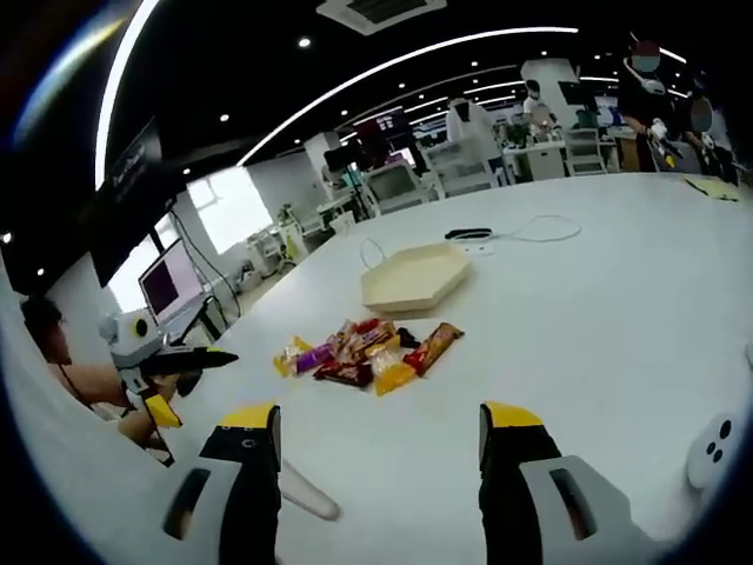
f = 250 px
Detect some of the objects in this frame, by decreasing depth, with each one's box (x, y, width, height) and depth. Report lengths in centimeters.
green potted plant: [276, 204, 17, 22], 387.9 cm
office chair: [288, 206, 38, 32], 365.6 cm
green potted plant: [507, 124, 21, 23], 220.6 cm
office chair: [364, 159, 65, 58], 195.8 cm
office chair: [424, 139, 82, 60], 164.1 cm
beige hexagonal tray: [361, 244, 110, 68], 46.7 cm
candy bar: [327, 320, 28, 37], 39.4 cm
candy bar: [354, 318, 26, 16], 38.3 cm
purple wrapped candy: [296, 343, 37, 31], 35.6 cm
candy bar: [397, 327, 23, 23], 31.5 cm
candy bar: [314, 361, 59, 27], 29.3 cm
candy bar: [404, 323, 60, 54], 27.8 cm
yellow wrapped candy: [366, 335, 51, 62], 27.7 cm

